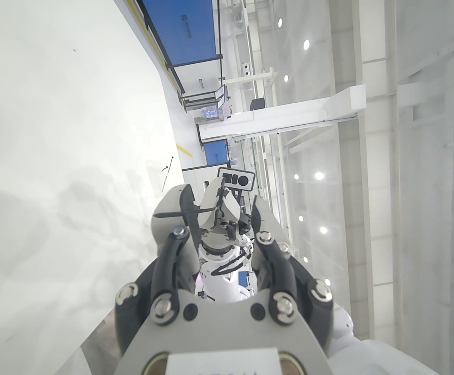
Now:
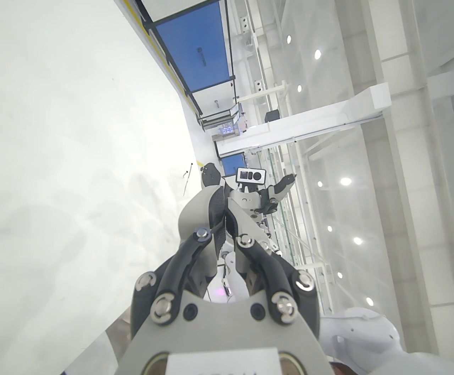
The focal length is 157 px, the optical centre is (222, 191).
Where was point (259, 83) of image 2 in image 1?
[246, 67]
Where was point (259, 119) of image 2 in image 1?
[244, 106]
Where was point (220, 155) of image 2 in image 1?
[202, 139]
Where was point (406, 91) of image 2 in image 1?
[380, 95]
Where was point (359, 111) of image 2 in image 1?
[338, 109]
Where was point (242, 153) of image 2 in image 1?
[225, 140]
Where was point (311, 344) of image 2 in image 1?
on the gripper
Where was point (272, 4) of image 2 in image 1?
out of view
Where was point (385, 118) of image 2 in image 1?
[358, 119]
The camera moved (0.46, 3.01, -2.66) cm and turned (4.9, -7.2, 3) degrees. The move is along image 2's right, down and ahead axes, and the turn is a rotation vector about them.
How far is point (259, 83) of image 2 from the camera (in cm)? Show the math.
In image 1: (246, 67)
Lens distortion: small
Corrected for the turn = (246, 67) rotated by (-4.9, 7.2, -3) degrees = (259, 83)
Disparity in x = 259 − 259 = 0 px, too small to triangulate
Estimated depth ≈ 417.4 cm
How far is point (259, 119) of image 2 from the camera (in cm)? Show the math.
In image 1: (244, 106)
Lens distortion: small
Corrected for the turn = (244, 106) rotated by (-4.9, 7.2, -3) degrees = (259, 119)
Disparity in x = 259 − 259 = 0 px, too small to triangulate
Estimated depth ≈ 423.5 cm
